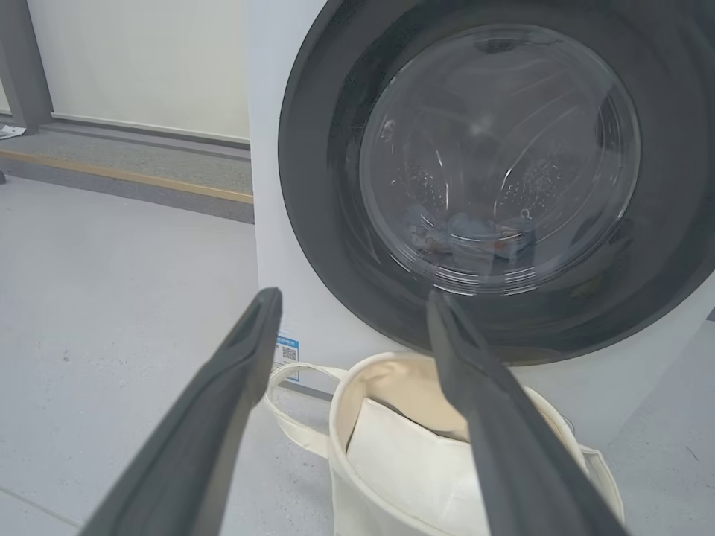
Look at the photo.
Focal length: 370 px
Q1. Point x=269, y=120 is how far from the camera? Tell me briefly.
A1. Roughly 0.45 m from the viewpoint.

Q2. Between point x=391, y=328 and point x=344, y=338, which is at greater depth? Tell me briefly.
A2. Point x=344, y=338, by depth.

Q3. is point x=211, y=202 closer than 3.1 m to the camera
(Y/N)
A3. Y.

